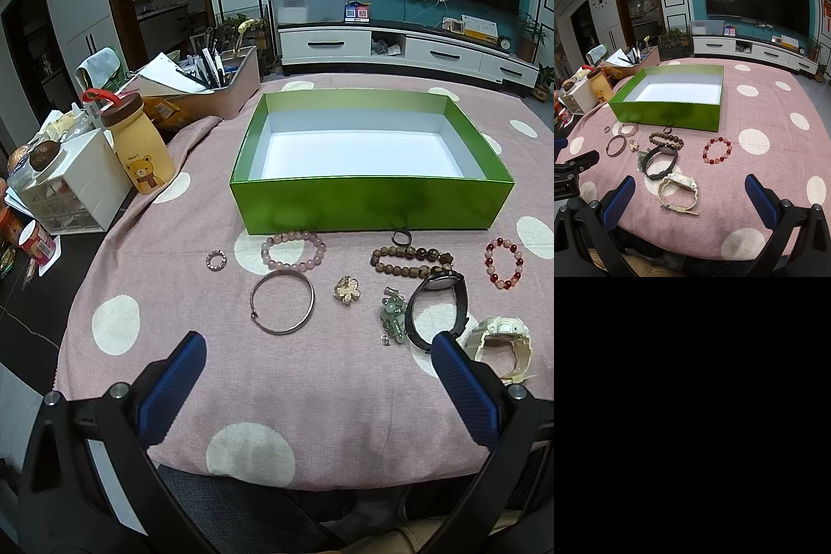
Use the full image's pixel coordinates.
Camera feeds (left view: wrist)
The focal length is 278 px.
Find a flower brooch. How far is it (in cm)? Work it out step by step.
Location: (346, 289)
Edge pixels: (341, 302), (354, 278)
Size in pixels = sqrt((354 - 341)**2 + (302 - 278)**2) = 27 px
Real size ~ 2.4 cm
Depth = focal length * real size / size in pixels = 278 * 2.4 / 27 = 24.7 cm
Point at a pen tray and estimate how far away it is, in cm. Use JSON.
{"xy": [209, 90], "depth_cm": 39.6}
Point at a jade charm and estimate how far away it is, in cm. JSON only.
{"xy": [393, 313], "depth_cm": 21.4}
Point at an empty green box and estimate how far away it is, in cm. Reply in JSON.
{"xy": [372, 205], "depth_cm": 25.1}
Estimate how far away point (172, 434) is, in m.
0.173
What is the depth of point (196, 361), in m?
0.098
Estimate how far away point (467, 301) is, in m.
0.212
